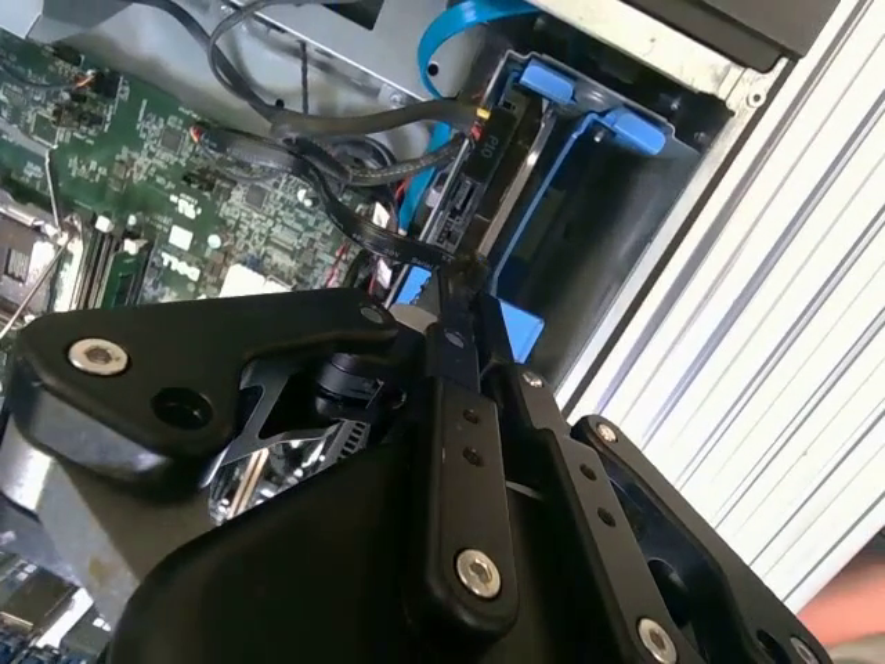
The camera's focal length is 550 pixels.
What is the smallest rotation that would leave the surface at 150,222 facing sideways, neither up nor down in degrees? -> 85 degrees
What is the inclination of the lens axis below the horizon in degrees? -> 70 degrees
